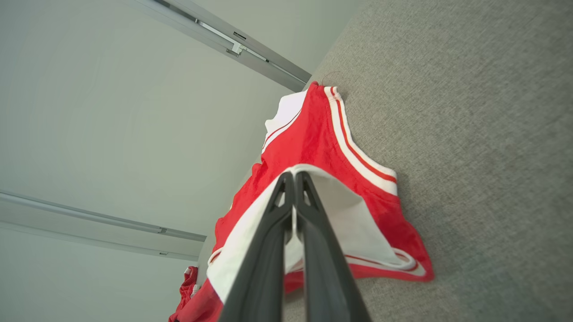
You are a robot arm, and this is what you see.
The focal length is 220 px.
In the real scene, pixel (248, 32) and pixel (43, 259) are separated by 103.4 centimeters, point to point.
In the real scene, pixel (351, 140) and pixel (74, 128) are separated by 85.8 centimeters, point to point.
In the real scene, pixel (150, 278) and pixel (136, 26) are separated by 88.2 centimeters, point to point.
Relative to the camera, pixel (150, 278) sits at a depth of 85.1 centimeters.
